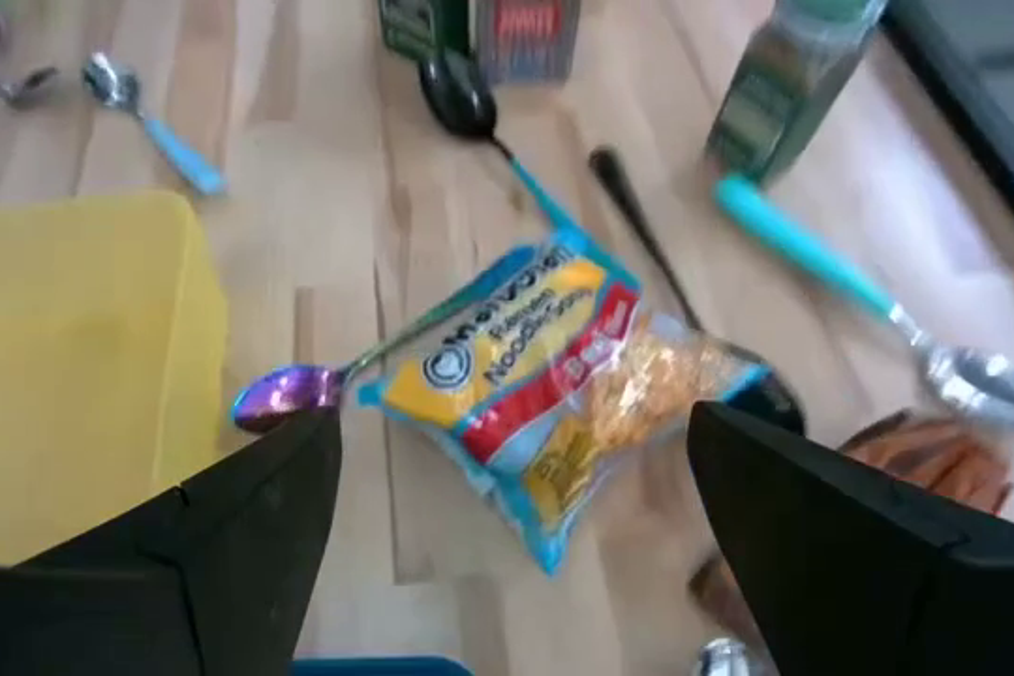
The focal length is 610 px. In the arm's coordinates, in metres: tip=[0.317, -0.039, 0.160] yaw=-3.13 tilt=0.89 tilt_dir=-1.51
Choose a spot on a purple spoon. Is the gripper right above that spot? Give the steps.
Purple spoon: at (291, 391)
Going straight down, the gripper lands at: (523, 585)
Gap right in the image: about -0.103 m
Gap up in the image: about 0.081 m
Image right, in the arm's axes = (cos(yaw), sin(yaw)) = (cos(-3.13), sin(-3.13)) = (-1.000, -0.012)
Image up, in the arm's axes = (-sin(yaw), cos(yaw)) = (0.012, -1.000)
Move = gap right * image right + gap up * image up = -0.103 * (-1.000, -0.012) + 0.081 * (0.012, -1.000) = (0.104, -0.080) m
Target = tip + move = (0.317, -0.039) + (0.104, -0.080) = (0.421, -0.119) m
Length of the move = sqrt(0.104^2 + (-0.080)^2) = 0.131 m
Lined up (within 0.02 m)? 0.131 >= 0.02, so no
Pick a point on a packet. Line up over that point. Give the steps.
Packet: at (536, 384)
Going straight down, the gripper lands at: (523, 585)
Gap right in the image: about 0.007 m
Gap up in the image: about 0.070 m
Image right, in the arm's axes = (cos(yaw), sin(yaw)) = (cos(-3.13), sin(-3.13)) = (-1.000, -0.012)
Image up, in the arm's axes = (-sin(yaw), cos(yaw)) = (0.012, -1.000)
Move = gap right * image right + gap up * image up = 0.007 * (-1.000, -0.012) + 0.070 * (0.012, -1.000) = (-0.006, -0.070) m
Target = tip + move = (0.317, -0.039) + (-0.006, -0.070) = (0.311, -0.109) m
Length of the move = sqrt((-0.006)^2 + (-0.070)^2) = 0.070 m
Lined up before the move (within 0.02 m)? 0.070 >= 0.02, so no
